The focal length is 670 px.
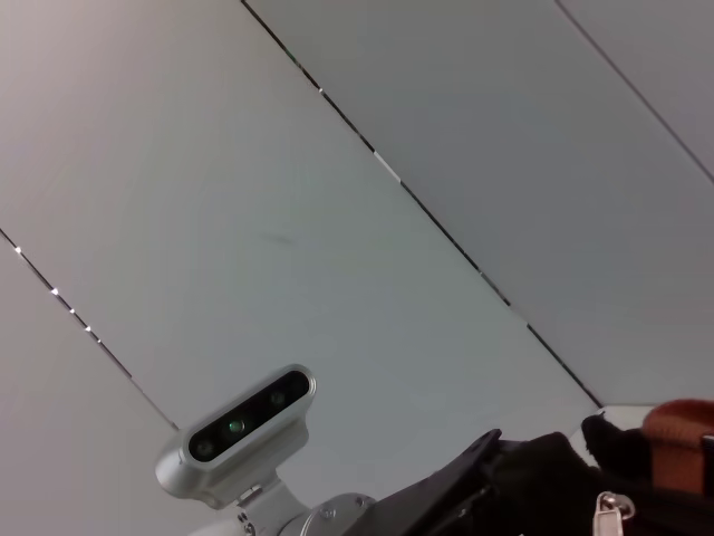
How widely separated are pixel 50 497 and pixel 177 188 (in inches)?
14.38

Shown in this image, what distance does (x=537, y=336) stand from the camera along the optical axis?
2.817 feet

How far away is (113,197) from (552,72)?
0.509 meters

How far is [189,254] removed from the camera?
79.4cm

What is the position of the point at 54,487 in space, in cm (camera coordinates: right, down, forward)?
(-33.1, 23.3, 72.8)

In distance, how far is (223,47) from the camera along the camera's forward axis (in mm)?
836

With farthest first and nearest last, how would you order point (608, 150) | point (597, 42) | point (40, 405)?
point (40, 405)
point (608, 150)
point (597, 42)

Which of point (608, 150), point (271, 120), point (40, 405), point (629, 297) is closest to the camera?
point (608, 150)

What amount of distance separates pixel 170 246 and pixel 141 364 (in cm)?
13.9

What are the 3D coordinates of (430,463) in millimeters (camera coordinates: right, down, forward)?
(78, 233, 812)

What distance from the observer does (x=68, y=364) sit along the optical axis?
751mm

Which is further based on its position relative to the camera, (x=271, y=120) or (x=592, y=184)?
(x=271, y=120)

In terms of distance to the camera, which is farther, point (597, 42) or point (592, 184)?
point (592, 184)

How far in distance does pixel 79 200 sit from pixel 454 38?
0.460 meters

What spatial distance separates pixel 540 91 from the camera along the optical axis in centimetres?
56.7

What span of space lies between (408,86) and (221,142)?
0.250m

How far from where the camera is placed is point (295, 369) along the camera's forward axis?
0.360 meters

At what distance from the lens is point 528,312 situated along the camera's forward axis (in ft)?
2.748

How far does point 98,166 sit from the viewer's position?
2.585 feet

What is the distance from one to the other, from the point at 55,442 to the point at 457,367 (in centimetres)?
46.5

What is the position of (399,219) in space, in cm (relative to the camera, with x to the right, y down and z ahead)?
(4.5, -6.3, 84.8)

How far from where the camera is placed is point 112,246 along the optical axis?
779mm

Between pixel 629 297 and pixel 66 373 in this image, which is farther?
pixel 66 373
